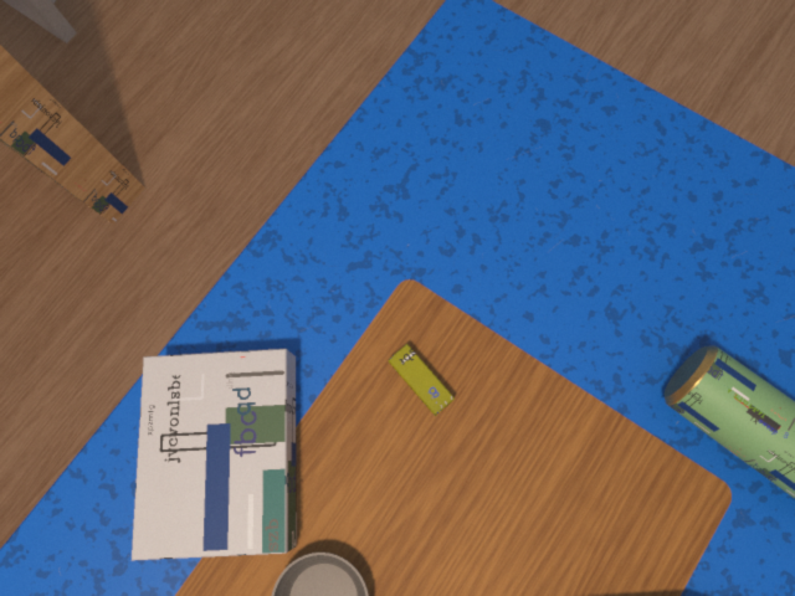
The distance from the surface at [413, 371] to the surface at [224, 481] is 6.0 inches.
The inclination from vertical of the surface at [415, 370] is 90°.
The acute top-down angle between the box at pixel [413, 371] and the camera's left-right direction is 50°.
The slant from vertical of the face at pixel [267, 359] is 90°.
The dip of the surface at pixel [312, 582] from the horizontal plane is 0°.
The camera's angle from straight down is 15°.
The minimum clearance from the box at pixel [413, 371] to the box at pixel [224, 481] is 2.8 inches.
